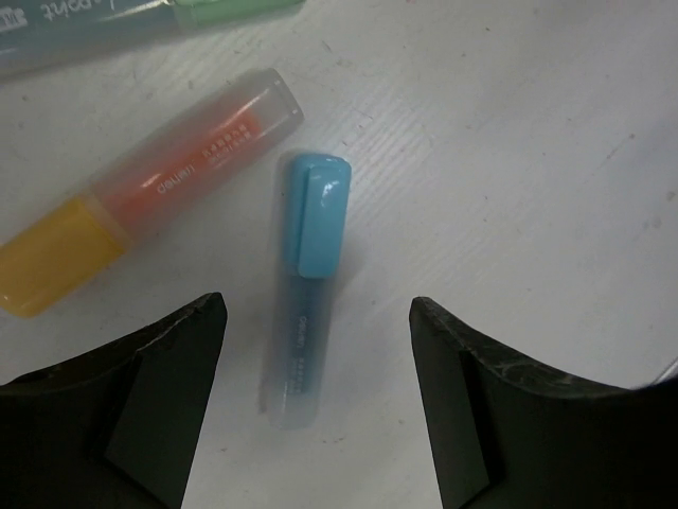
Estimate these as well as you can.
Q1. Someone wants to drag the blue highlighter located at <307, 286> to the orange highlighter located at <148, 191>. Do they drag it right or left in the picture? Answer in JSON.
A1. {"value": "left"}

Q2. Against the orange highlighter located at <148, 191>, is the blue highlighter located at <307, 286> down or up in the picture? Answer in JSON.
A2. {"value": "down"}

